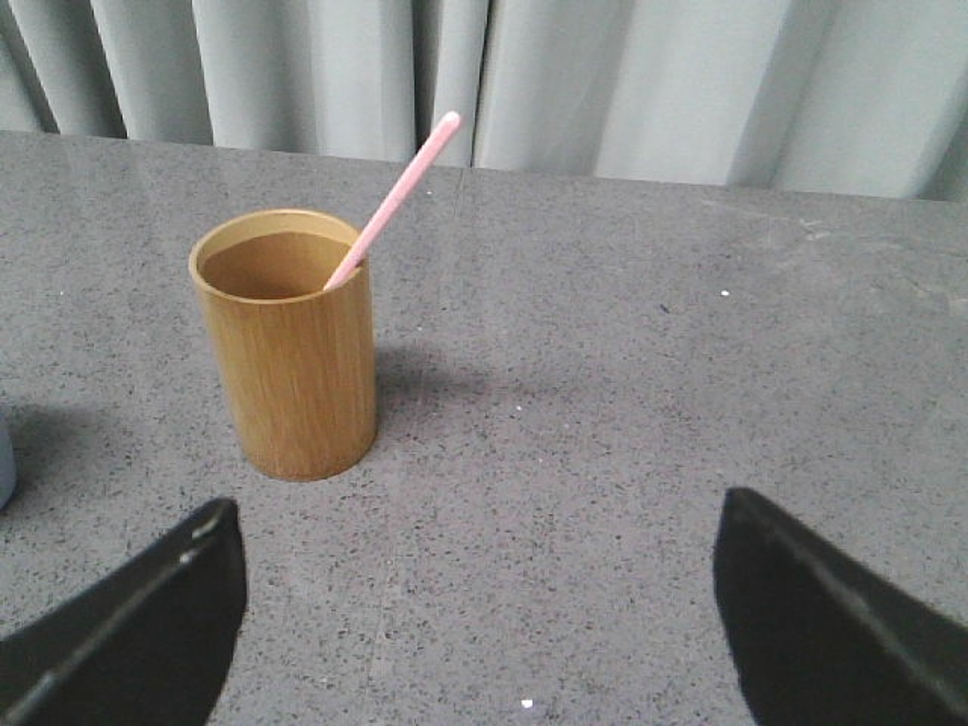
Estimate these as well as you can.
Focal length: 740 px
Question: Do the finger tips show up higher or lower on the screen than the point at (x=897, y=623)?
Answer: higher

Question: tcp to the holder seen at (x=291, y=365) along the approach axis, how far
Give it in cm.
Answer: 22.9

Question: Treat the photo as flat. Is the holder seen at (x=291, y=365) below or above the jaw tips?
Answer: above

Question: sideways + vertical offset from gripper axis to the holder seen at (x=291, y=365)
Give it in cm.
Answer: left by 9.4, down by 6.2

